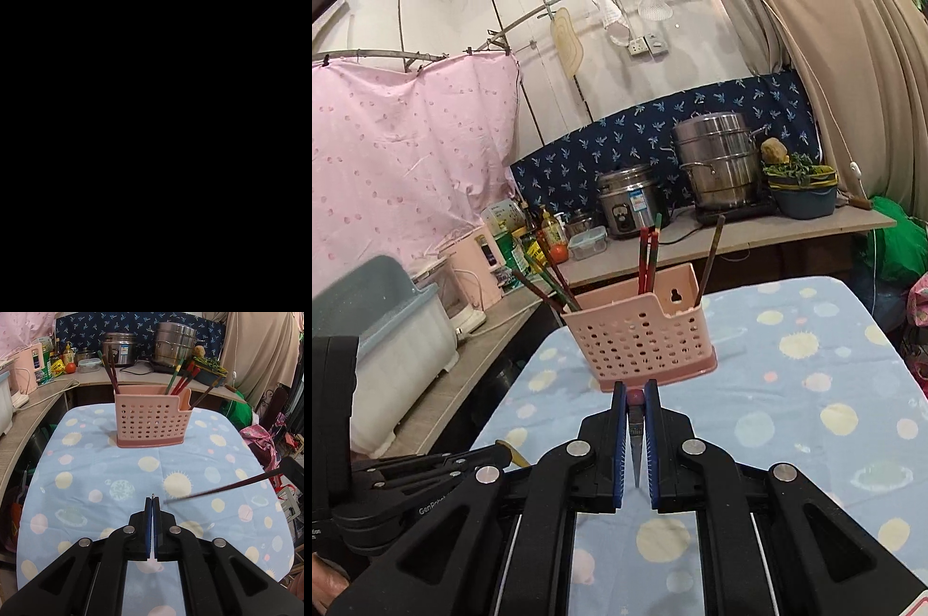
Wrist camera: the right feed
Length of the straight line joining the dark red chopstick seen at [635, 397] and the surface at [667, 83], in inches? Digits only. 57.2
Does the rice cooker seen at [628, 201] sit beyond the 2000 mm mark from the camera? No.
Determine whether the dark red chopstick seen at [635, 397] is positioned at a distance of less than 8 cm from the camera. No.
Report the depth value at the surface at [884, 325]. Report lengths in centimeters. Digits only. 79.4
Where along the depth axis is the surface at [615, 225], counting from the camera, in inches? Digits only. 42.6
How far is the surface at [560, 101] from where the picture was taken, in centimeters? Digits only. 119.2
